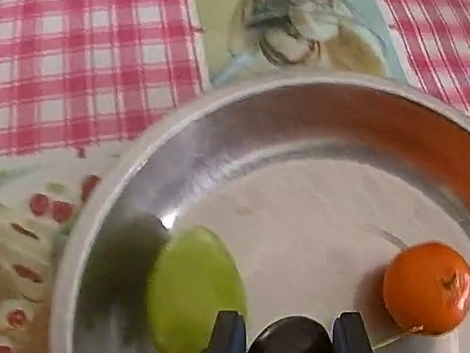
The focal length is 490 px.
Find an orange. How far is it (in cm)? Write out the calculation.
Pixel: (427, 291)
Edges: (421, 331), (434, 242)
Size in pixels = sqrt((434 - 421)**2 + (331 - 242)**2) = 90 px
Real size ~ 3.7 cm
Distance = focal length * real size / size in pixels = 490 * 3.7 / 90 = 20.1 cm
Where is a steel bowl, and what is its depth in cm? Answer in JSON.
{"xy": [316, 176], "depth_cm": 22.6}
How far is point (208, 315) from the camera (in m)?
0.16
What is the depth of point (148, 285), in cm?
17.2
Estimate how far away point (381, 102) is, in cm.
22.1
